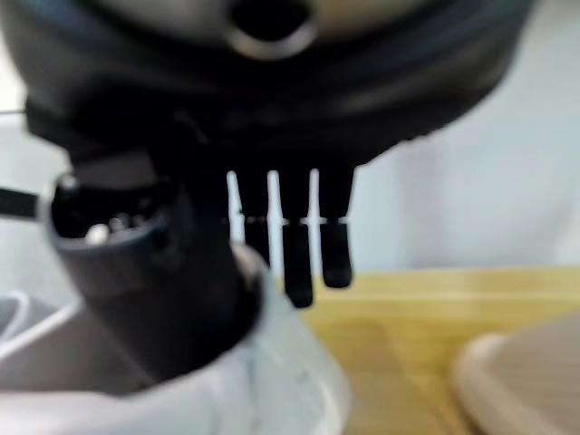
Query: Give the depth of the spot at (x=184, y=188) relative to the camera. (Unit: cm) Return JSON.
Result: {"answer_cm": 6.1}
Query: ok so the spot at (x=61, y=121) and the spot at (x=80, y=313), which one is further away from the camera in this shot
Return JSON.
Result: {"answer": "spot at (x=80, y=313)"}
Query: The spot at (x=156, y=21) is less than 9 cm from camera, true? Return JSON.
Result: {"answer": true}
